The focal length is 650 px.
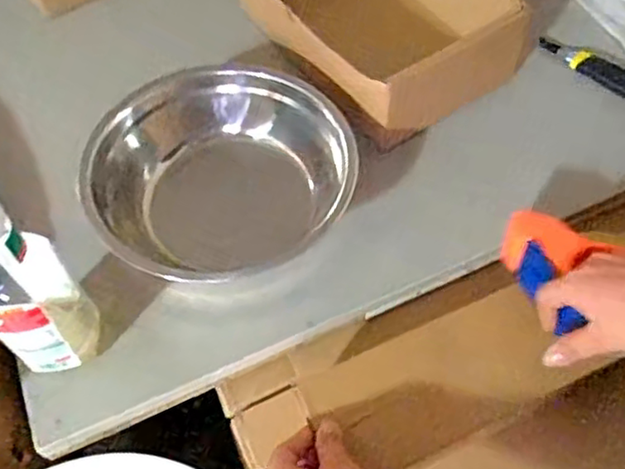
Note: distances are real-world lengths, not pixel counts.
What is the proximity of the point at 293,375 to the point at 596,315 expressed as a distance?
293mm

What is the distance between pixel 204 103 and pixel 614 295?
449 millimetres

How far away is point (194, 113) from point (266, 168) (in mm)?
95

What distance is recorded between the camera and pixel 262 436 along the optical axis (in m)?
0.618

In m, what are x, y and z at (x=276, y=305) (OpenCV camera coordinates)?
(-0.031, 0.067, 0.647)

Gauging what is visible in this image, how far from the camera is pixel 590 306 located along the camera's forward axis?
47.8 centimetres

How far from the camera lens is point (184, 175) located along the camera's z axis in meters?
0.706

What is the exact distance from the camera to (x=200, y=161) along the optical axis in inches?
27.90

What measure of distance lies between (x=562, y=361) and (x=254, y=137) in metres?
0.388

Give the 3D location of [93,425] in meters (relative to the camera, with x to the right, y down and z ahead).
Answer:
(-0.180, 0.158, 0.586)

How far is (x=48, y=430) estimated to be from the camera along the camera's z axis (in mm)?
576

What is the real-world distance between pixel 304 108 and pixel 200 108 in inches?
4.27

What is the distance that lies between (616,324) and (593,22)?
511 millimetres

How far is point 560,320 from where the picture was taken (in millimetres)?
527

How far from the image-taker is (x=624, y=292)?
1.507ft

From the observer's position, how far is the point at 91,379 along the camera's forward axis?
59.6cm

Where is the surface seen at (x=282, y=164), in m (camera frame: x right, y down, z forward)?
(-0.029, -0.078, 0.715)

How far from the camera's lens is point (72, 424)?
22.85 inches
